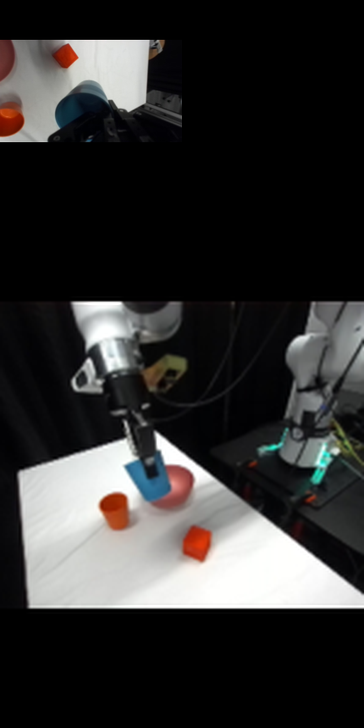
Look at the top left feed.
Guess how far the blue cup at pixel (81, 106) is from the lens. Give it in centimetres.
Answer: About 19.6cm
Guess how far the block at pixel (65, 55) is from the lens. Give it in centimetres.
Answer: About 31.5cm
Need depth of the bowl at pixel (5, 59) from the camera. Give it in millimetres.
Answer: About 270mm
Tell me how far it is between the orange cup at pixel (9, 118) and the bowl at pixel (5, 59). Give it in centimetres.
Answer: About 17.9cm
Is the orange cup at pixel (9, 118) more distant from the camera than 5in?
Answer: Yes
